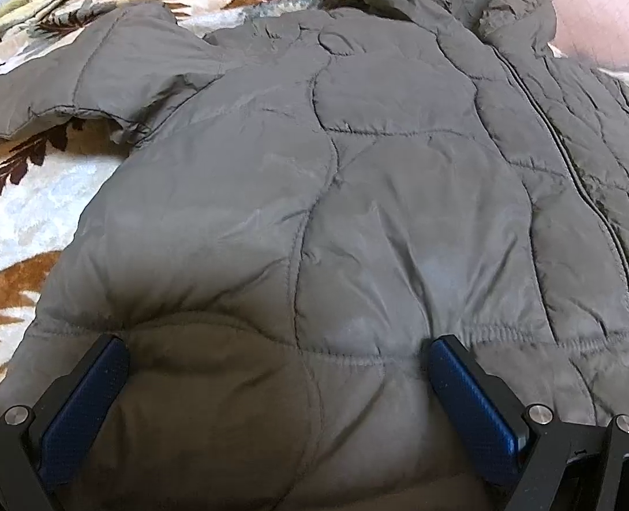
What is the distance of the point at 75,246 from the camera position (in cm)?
11.2

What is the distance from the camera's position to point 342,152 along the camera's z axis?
0.145m

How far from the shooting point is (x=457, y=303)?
0.112 meters

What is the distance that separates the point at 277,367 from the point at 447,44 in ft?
0.910

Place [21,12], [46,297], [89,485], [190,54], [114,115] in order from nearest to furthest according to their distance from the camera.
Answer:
[89,485] < [46,297] < [114,115] < [190,54] < [21,12]

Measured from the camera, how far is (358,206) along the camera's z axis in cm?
12.9

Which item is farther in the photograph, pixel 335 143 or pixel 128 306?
pixel 335 143

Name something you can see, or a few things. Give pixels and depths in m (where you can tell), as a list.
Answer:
- pink cushion [594,11]
- large grey-olive quilted hooded jacket [397,172]: 0.140 m

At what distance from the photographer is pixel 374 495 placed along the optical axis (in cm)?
8.2

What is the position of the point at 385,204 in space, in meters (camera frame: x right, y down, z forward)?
(0.027, -0.019, 0.130)

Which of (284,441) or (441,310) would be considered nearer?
(284,441)

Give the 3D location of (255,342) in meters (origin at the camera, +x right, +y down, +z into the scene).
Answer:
(-0.017, 0.026, 0.103)

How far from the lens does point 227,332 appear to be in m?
0.104

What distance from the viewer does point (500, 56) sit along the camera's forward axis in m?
0.248

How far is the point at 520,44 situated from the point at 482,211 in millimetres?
267

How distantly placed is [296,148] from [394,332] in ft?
0.276

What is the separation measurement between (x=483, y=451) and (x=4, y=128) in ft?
0.905

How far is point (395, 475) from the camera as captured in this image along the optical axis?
0.086 meters
